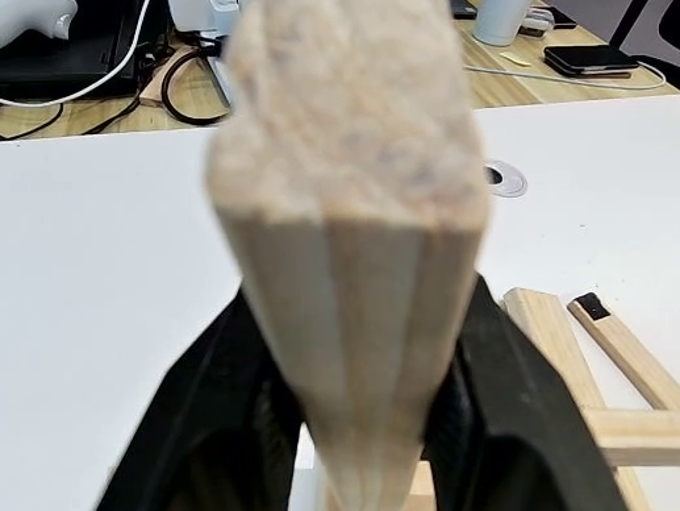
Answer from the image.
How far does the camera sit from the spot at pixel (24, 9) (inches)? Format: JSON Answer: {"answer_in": 15.8}
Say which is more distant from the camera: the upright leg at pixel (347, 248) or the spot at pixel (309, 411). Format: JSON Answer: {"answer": "spot at pixel (309, 411)"}
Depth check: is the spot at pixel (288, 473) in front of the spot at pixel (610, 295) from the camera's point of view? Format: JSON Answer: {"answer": true}
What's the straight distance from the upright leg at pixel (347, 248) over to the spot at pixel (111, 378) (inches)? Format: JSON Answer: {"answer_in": 10.0}
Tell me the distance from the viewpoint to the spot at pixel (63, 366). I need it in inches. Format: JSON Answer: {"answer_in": 9.9}
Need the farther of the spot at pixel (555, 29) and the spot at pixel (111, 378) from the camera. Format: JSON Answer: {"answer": "spot at pixel (555, 29)"}
